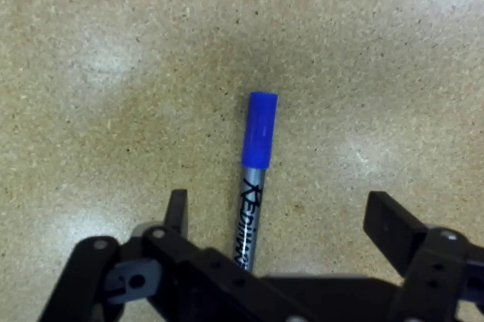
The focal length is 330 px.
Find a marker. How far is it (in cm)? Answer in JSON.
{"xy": [256, 155], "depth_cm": 20.9}
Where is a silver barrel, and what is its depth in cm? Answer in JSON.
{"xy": [252, 175], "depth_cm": 21.2}
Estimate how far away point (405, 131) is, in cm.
23.4
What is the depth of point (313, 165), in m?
0.232
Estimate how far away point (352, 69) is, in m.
0.220
